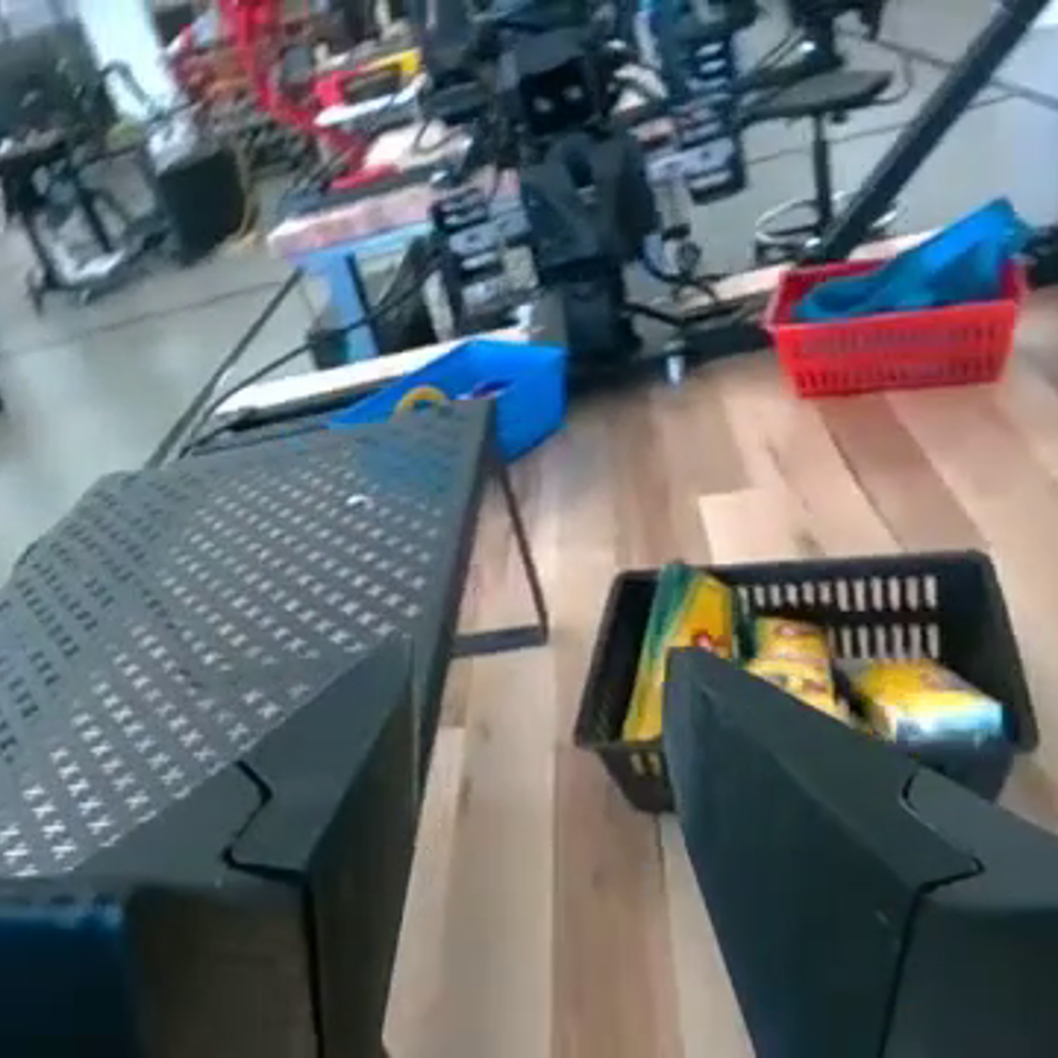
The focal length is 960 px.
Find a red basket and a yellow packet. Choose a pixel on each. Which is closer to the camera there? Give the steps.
Red basket: at (936, 348), depth ≈ 60.1 cm
Yellow packet: at (930, 706), depth ≈ 32.4 cm
Depths: 32.4 < 60.1
Closer: yellow packet
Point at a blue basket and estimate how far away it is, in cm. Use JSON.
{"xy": [512, 371], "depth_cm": 73.7}
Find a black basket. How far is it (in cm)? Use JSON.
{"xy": [903, 603], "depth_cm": 40.0}
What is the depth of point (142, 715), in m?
0.306
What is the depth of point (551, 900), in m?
0.370
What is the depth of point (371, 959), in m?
0.079
